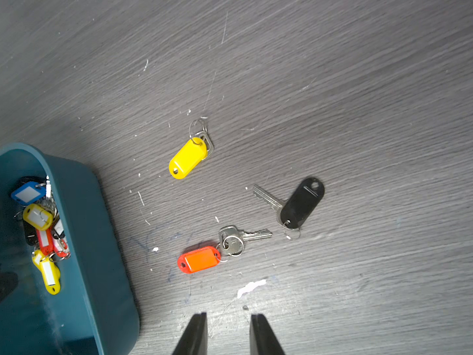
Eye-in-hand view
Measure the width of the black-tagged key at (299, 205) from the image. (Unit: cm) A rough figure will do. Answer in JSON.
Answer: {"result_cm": 2}
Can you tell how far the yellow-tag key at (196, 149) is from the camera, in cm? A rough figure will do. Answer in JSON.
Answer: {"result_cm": 22}
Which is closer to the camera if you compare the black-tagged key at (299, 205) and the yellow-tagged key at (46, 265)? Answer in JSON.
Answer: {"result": "black-tagged key"}
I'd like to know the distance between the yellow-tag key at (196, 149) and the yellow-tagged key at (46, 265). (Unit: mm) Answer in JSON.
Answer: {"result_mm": 249}
